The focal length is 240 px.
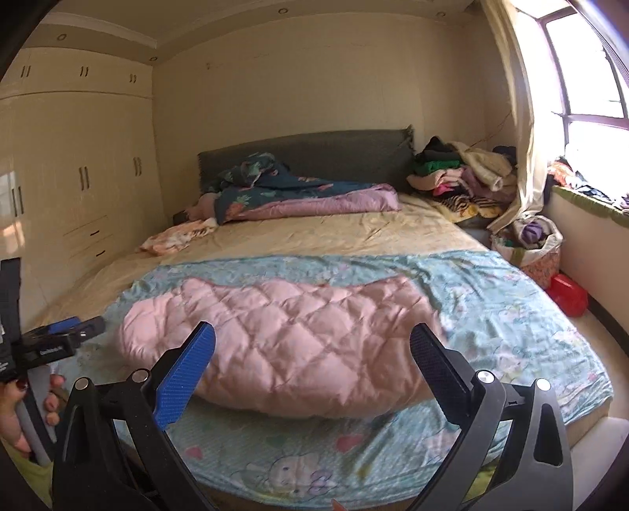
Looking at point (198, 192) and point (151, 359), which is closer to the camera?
point (151, 359)

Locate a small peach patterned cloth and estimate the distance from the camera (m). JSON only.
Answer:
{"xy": [177, 237], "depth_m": 1.233}

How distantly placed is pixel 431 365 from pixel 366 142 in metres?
2.277

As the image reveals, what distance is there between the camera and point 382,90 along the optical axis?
6.437 feet

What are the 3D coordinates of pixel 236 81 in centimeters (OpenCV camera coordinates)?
(-83.7, -194.2, 203.5)

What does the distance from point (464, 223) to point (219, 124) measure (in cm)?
256.8

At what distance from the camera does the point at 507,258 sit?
121.2 centimetres

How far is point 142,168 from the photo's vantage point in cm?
219.1

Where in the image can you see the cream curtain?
(519,118)

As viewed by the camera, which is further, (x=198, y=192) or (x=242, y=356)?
(x=198, y=192)

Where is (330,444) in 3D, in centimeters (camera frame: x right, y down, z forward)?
(2.3, 24.8, 24.9)

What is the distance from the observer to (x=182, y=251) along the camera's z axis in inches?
44.06

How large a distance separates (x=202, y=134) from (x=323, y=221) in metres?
2.011

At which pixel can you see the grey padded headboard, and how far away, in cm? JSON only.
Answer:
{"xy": [333, 155], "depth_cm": 206.9}

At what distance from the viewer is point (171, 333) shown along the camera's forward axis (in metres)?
0.336

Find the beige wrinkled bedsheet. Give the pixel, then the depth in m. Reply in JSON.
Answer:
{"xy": [314, 236], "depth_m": 1.100}

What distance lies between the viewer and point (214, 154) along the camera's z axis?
2.200 m

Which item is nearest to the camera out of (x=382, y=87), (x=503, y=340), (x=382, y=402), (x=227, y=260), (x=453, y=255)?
(x=382, y=402)

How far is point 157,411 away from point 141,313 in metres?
0.416

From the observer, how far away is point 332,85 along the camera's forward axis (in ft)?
6.564

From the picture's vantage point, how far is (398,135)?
1979mm
